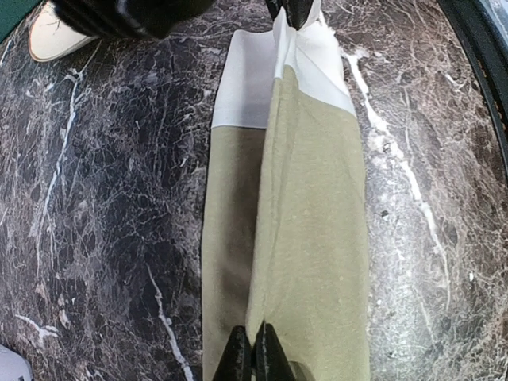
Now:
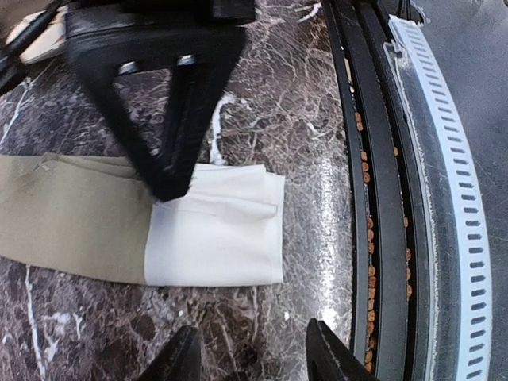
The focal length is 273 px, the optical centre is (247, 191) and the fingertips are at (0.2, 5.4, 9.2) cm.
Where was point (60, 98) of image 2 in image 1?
[132, 79]
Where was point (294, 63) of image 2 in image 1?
[406, 9]
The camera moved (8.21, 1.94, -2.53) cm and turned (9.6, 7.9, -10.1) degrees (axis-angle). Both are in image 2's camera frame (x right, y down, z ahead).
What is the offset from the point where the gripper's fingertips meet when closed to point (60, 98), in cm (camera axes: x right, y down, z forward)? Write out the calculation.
Match in image 1: (132, 79)
Lens distortion: too large to triangulate
Depth ≈ 21.6 cm
Right of the camera ≈ -18.5 cm
Down from the camera ≈ -9.3 cm
From the fingertips = (right, down, depth) - fingertips = (-18.5, -9.3, 21.6) - (0.2, 5.4, 9.2) = (-18.7, -14.7, 12.4) cm
If I closed now, would that point be between the fingertips? no
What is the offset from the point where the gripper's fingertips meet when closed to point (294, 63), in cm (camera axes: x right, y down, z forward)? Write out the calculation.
Match in image 1: (406, 9)
Lens distortion: too large to triangulate
Depth ≈ 22.1 cm
Right of the camera ≈ 4.2 cm
Down from the camera ≈ -11.3 cm
From the fingertips = (right, down, depth) - fingertips = (4.2, -11.3, 22.1) - (0.2, 5.4, 9.2) = (4.0, -16.7, 12.9) cm
If I closed now, would that point be between the fingertips? no
